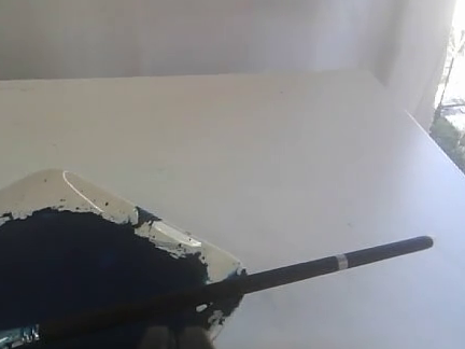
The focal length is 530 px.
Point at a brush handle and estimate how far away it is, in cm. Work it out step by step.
Pixel: (86, 322)
Edge pixels: (40, 334), (431, 240)
Apparent span = √((431 - 40)² + (334 - 240)²) = 402 px
Actual span ≈ 23.9 cm
Distance = focal length × actual span / apparent span = 530 × 23.9 / 402 = 31.5 cm
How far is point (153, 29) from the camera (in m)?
0.763
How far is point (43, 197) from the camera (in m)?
0.443
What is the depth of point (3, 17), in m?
0.744
